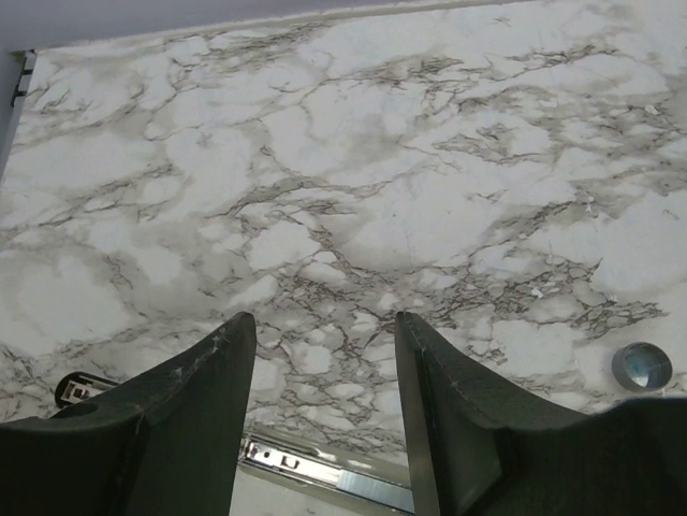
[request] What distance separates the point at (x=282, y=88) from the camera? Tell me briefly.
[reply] Looking through the camera, the point at (x=282, y=88) is about 0.44 meters away.
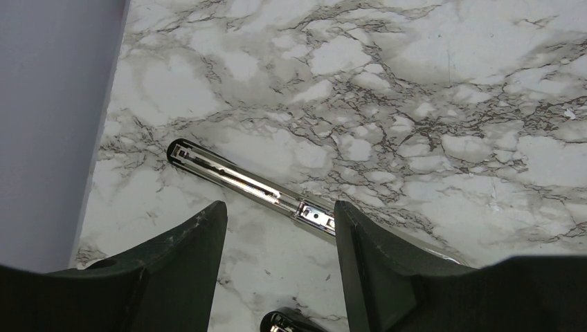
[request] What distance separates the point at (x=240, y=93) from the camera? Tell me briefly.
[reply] Looking through the camera, the point at (x=240, y=93) is about 0.31 meters away.
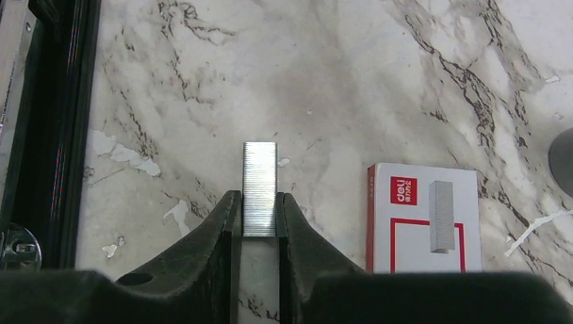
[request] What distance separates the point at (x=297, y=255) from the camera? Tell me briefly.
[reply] Looking through the camera, the point at (x=297, y=255) is about 0.09 meters away.
